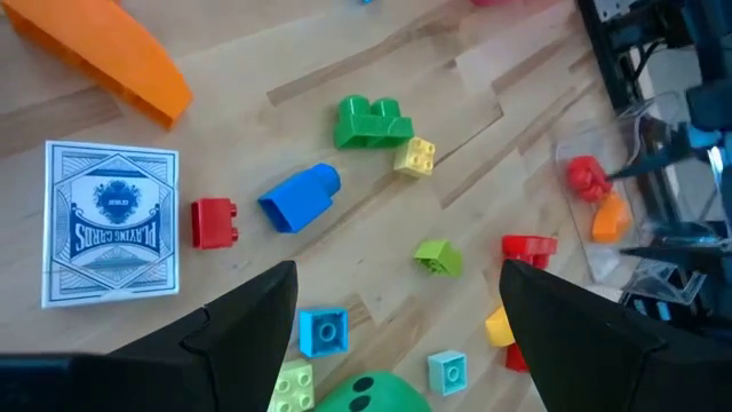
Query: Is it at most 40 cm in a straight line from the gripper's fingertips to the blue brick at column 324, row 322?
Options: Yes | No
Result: Yes
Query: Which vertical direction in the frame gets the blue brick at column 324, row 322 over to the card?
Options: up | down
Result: up
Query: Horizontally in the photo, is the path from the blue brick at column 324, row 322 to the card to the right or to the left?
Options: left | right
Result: left
